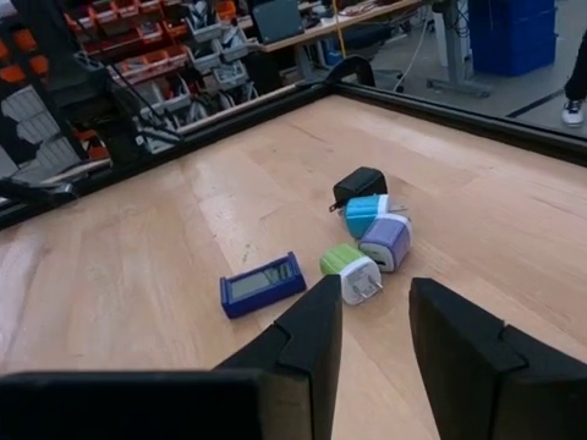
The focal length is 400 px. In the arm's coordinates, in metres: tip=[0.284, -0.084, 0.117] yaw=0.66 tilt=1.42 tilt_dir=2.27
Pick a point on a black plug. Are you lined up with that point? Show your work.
Black plug: pixel (358, 185)
Spot straight below the gripper: below the image
Offset right in the image ≈ -0.012 m
Offset up in the image ≈ 0.233 m
Image right, in the arm's axes = (cos(yaw), sin(yaw)) = (cos(0.66), sin(0.66)) = (0.790, 0.613)
Image up, in the arm's axes = (-sin(yaw), cos(yaw)) = (-0.613, 0.790)
Move = offset right × image right + offset up × image up = -0.012 × (0.790, 0.613) + 0.233 × (-0.613, 0.790) = (-0.152, 0.177) m
New position = tip + move = (0.284, -0.084) + (-0.152, 0.177) = (0.132, 0.093) m
Length of the move = √((-0.152)² + 0.177²) = 0.233 m
Lined up (within 0.02 m)? 0.233 ≥ 0.02, so no
